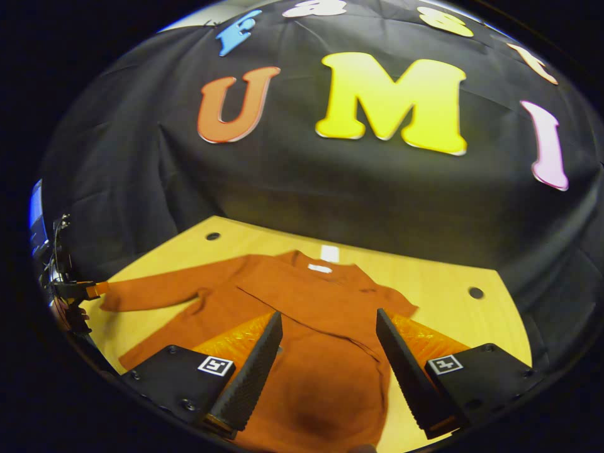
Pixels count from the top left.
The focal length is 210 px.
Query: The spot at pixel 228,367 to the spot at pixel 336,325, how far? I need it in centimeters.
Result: Roughly 30.7 centimeters in a straight line.
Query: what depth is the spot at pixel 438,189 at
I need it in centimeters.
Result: That's 39.7 centimeters.
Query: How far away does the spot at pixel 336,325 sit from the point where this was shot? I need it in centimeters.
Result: That's 32.4 centimeters.
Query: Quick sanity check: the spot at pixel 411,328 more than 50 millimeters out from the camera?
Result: Yes
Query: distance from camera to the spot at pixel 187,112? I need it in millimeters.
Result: Close to 552 millimeters.
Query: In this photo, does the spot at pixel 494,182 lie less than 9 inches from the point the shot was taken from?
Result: No
